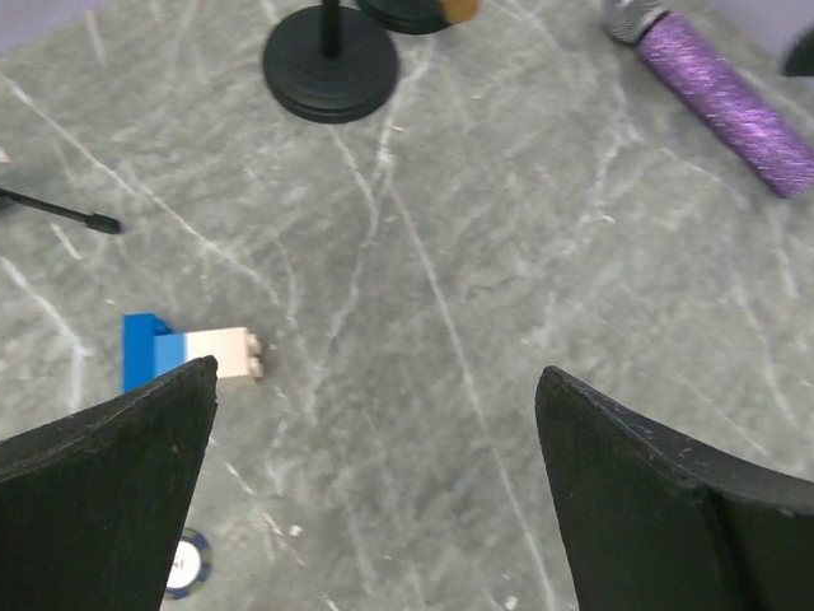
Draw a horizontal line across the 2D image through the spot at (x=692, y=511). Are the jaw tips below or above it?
above
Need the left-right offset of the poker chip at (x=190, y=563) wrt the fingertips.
left by 4.8 inches
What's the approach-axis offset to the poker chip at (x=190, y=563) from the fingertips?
0.3 inches
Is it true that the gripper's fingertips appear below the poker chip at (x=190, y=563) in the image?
no
